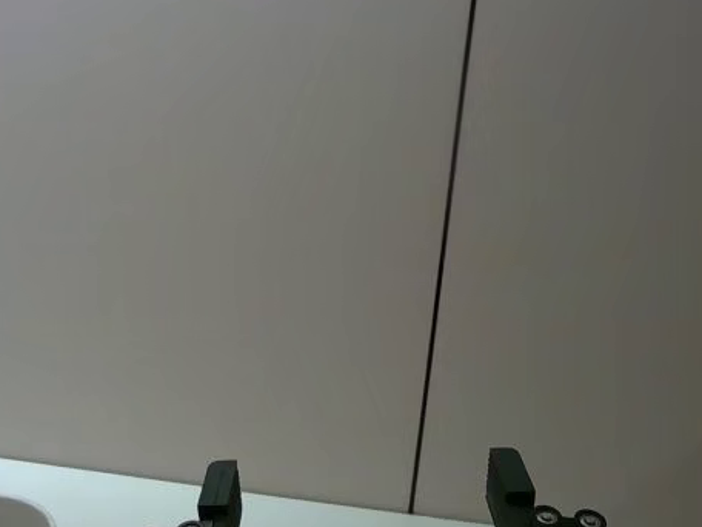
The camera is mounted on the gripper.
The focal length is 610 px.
the depth at point (345, 234)?
A) 109 cm B) 48 cm C) 72 cm
-> B) 48 cm
the depth at point (200, 407)?
A) 93 cm B) 52 cm
-> B) 52 cm
the depth at point (193, 415)?
A) 25 cm B) 36 cm C) 18 cm D) 52 cm
-> D) 52 cm
the depth at point (408, 140)?
A) 46 cm B) 22 cm
-> A) 46 cm
